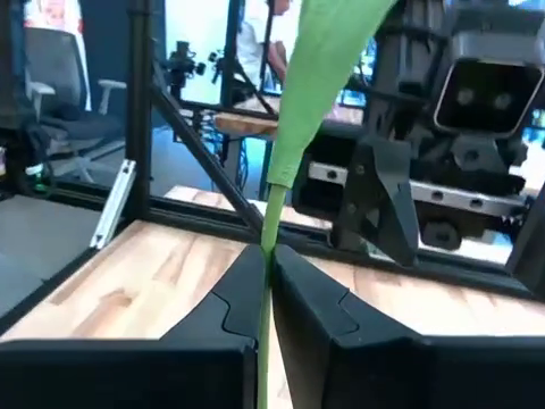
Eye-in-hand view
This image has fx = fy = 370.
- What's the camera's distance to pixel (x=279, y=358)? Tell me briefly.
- Looks like 0.396 metres.
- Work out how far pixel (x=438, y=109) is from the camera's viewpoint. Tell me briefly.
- 0.216 metres or so.
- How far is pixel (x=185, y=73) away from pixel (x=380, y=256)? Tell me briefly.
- Roughly 1.563 metres.
